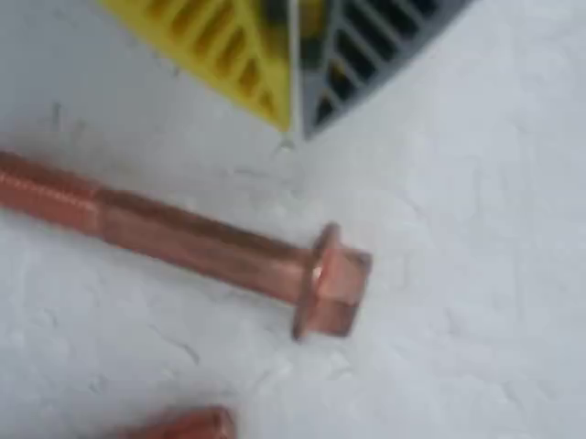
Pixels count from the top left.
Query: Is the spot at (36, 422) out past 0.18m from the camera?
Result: no
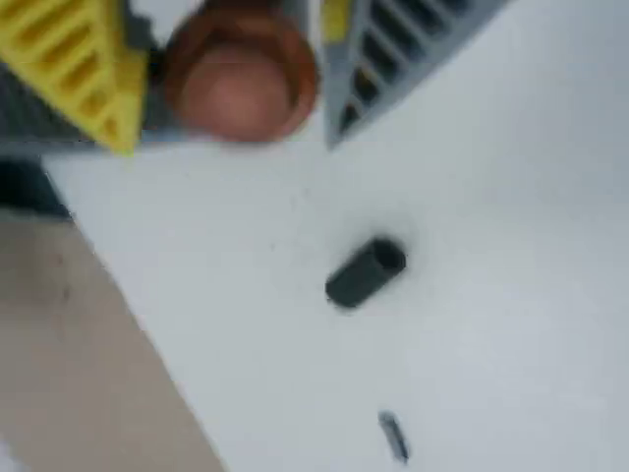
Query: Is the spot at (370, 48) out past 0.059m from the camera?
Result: yes
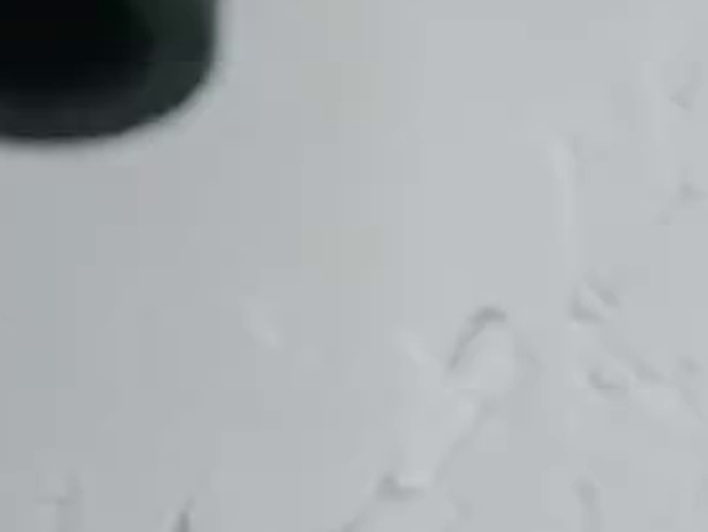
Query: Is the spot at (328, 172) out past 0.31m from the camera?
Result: no
